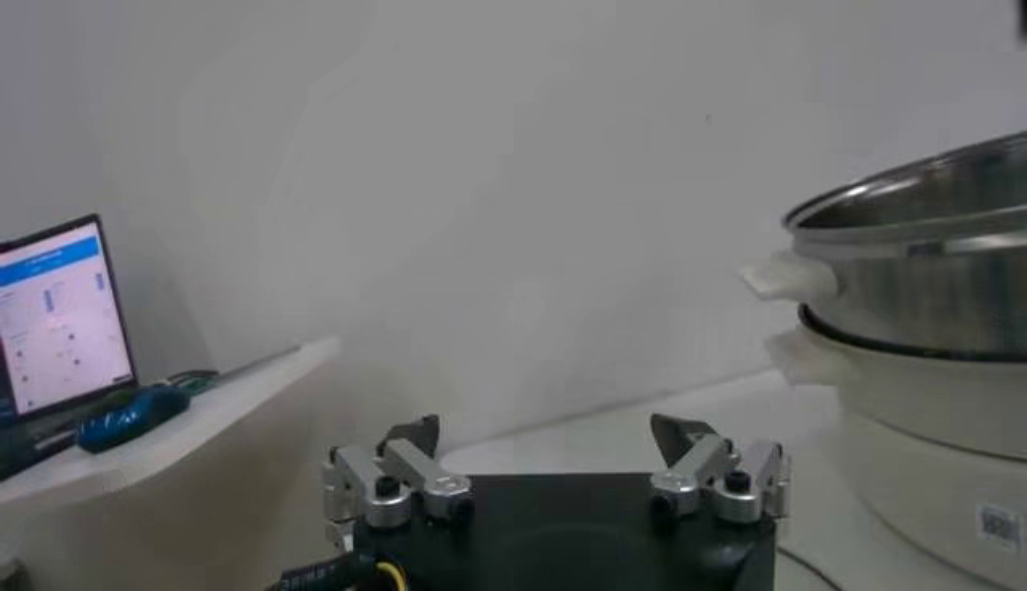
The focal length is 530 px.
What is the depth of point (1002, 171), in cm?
41.7
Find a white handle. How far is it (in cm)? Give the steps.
Pixel: (793, 278)
Edge pixels: (742, 276), (835, 276)
Apparent size = 835 − 742 = 93 px
Real size ≈ 6.0 cm
Depth = focal length × real size / apparent size = 530 × 6.0 / 93 = 34.2 cm
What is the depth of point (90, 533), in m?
0.848
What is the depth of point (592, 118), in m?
0.641
